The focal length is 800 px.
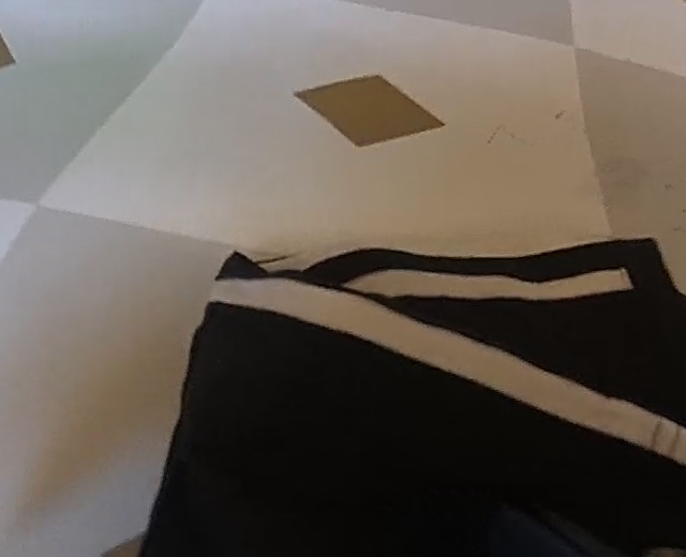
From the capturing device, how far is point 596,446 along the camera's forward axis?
155 millimetres

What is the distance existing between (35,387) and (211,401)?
54 mm

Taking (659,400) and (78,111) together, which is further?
(78,111)

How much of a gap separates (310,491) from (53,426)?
69 mm

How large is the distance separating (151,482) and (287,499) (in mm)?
40

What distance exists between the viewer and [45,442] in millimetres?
176

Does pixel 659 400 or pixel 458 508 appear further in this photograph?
pixel 659 400

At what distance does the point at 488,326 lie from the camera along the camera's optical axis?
0.195 m

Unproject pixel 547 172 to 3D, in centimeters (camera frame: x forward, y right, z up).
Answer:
(27.9, 7.4, 3.8)

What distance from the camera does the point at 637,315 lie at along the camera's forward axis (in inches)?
8.09

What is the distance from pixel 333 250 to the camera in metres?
0.226

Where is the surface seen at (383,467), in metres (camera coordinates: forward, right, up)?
(0.152, 0.008, -0.036)

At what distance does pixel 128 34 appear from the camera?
0.324 metres

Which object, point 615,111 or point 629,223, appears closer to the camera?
point 629,223

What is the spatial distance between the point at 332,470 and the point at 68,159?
14.9cm

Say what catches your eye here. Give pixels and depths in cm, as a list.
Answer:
- table (1, 34): 31.4 cm

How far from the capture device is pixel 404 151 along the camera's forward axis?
0.902 ft

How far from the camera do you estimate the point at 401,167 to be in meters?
0.267
